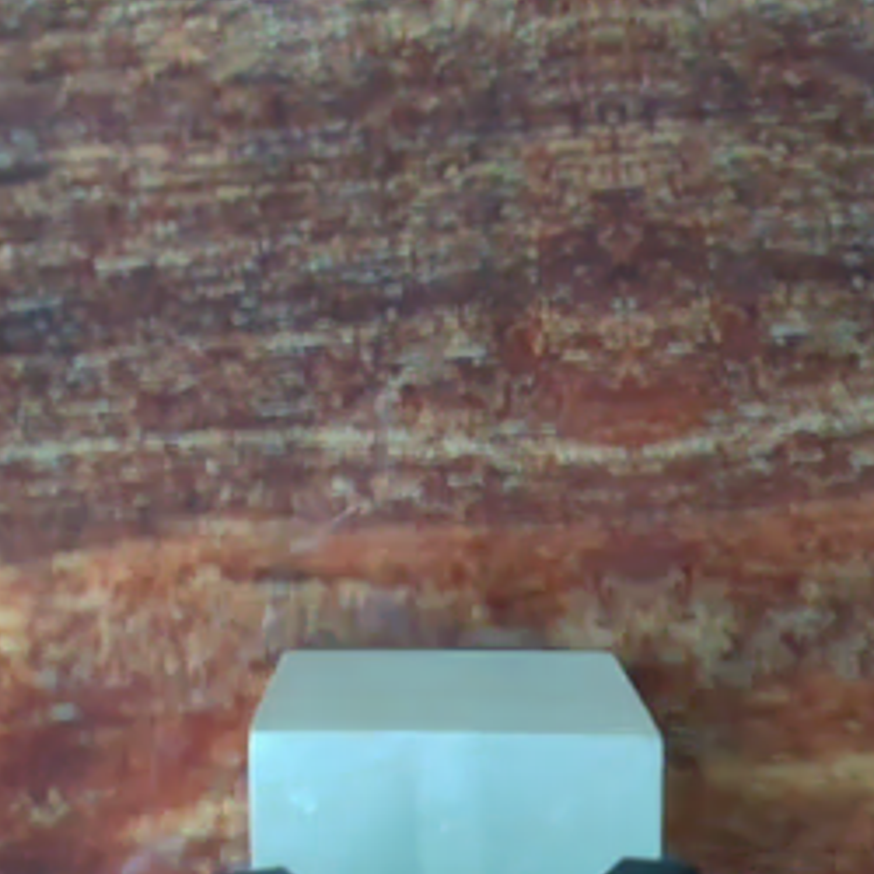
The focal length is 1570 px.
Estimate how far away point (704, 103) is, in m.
0.282
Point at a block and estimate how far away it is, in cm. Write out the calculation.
Pixel: (452, 767)
Edges: (253, 798), (658, 798)
Span in pixels = 658 − 253 = 405 px
Real span ≈ 4.7 cm
Distance = focal length × real span ÷ span in pixels = 1570 × 4.7 ÷ 405 = 18.2 cm
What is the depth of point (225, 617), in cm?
28.1
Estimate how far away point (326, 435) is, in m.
0.281
